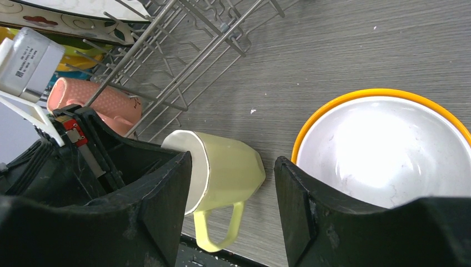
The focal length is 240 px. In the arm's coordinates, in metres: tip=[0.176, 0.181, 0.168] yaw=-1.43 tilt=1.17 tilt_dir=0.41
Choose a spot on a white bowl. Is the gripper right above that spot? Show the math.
White bowl: at (383, 148)
Spot straight below the gripper: (305, 173)
Offset right in the picture ≈ 0.082 m
Offset up in the picture ≈ 0.012 m
Picture right, in the arm's axes = (cos(yaw), sin(yaw)) = (cos(-1.43), sin(-1.43)) = (0.140, -0.990)
Picture up, in the arm's axes = (-sin(yaw), cos(yaw)) = (0.990, 0.140)
Move = offset right × picture right + offset up × picture up = 0.082 × (0.140, -0.990) + 0.012 × (0.990, 0.140) = (0.023, -0.080) m
Target = tip + move = (0.176, 0.181) + (0.023, -0.080) = (0.199, 0.101) m
Distance to move = √(0.023² + (-0.080)²) = 0.083 m
Lined up (within 0.02 m)? 0.083 ≥ 0.02, so no
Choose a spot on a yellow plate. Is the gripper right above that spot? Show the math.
Yellow plate: at (376, 92)
Spot straight below the gripper: (305, 173)
Offset right in the picture ≈ 0.083 m
Offset up in the picture ≈ 0.055 m
Picture right, in the arm's axes = (cos(yaw), sin(yaw)) = (cos(-1.43), sin(-1.43)) = (0.140, -0.990)
Picture up, in the arm's axes = (-sin(yaw), cos(yaw)) = (0.990, 0.140)
Move = offset right × picture right + offset up × picture up = 0.083 × (0.140, -0.990) + 0.055 × (0.990, 0.140) = (0.066, -0.074) m
Target = tip + move = (0.176, 0.181) + (0.066, -0.074) = (0.242, 0.107) m
Distance to move = √(0.066² + (-0.074)²) = 0.099 m
Lined up (within 0.02 m)? 0.099 ≥ 0.02, so no
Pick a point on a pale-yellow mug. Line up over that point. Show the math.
Pale-yellow mug: at (228, 171)
Spot straight below the gripper: (305, 173)
Offset right in the picture ≈ -0.048 m
Offset up in the picture ≈ -0.001 m
Picture right, in the arm's axes = (cos(yaw), sin(yaw)) = (cos(-1.43), sin(-1.43)) = (0.140, -0.990)
Picture up, in the arm's axes = (-sin(yaw), cos(yaw)) = (0.990, 0.140)
Move = offset right × picture right + offset up × picture up = -0.048 × (0.140, -0.990) + (-0.001) × (0.990, 0.140) = (-0.008, 0.047) m
Target = tip + move = (0.176, 0.181) + (-0.008, 0.047) = (0.168, 0.228) m
Distance to move = √((-0.008)² + 0.047²) = 0.048 m
Lined up already (within 0.02 m)? 0.048 ≥ 0.02, so no
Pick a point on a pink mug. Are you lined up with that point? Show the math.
Pink mug: at (118, 108)
Spot straight below the gripper: (305, 173)
Offset right in the picture ≈ -0.238 m
Offset up in the picture ≈ 0.092 m
Picture right, in the arm's axes = (cos(yaw), sin(yaw)) = (cos(-1.43), sin(-1.43)) = (0.140, -0.990)
Picture up, in the arm's axes = (-sin(yaw), cos(yaw)) = (0.990, 0.140)
Move = offset right × picture right + offset up × picture up = -0.238 × (0.140, -0.990) + 0.092 × (0.990, 0.140) = (0.058, 0.248) m
Target = tip + move = (0.176, 0.181) + (0.058, 0.248) = (0.234, 0.429) m
Distance to move = √(0.058² + 0.248²) = 0.255 m
Lined up (within 0.02 m)? 0.255 ≥ 0.02, so no
